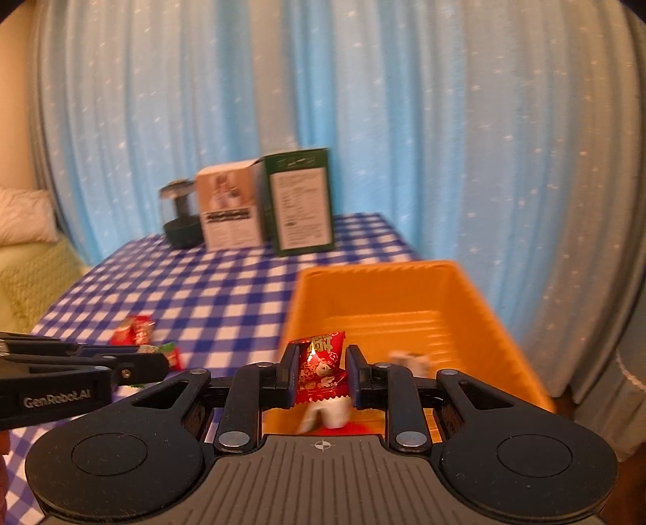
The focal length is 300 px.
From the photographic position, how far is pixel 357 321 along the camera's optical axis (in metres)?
0.396

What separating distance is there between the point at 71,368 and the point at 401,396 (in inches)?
4.86

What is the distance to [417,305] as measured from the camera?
395 millimetres

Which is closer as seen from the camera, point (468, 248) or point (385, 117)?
point (385, 117)

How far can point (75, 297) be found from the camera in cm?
51.0

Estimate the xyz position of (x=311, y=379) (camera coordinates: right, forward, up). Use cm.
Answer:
(-0.4, 12.9, -4.4)

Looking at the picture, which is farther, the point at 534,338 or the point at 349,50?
the point at 534,338

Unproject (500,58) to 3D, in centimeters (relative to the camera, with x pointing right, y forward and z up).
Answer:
(47.7, 53.4, 58.8)

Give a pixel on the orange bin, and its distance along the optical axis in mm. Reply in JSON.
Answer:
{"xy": [473, 293], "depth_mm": 312}

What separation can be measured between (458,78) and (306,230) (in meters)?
0.589

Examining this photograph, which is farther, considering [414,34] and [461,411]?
[414,34]

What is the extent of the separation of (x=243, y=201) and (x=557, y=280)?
105.5 cm

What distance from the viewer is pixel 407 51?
25.33 inches

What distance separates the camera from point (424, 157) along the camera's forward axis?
30.43 inches

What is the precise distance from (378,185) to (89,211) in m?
1.297

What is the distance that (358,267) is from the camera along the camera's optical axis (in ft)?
1.280

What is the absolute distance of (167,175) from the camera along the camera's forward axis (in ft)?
3.091

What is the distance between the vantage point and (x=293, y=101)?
706mm

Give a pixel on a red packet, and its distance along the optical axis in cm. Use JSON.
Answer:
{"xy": [321, 368], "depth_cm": 13.2}

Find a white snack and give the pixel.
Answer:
(327, 414)
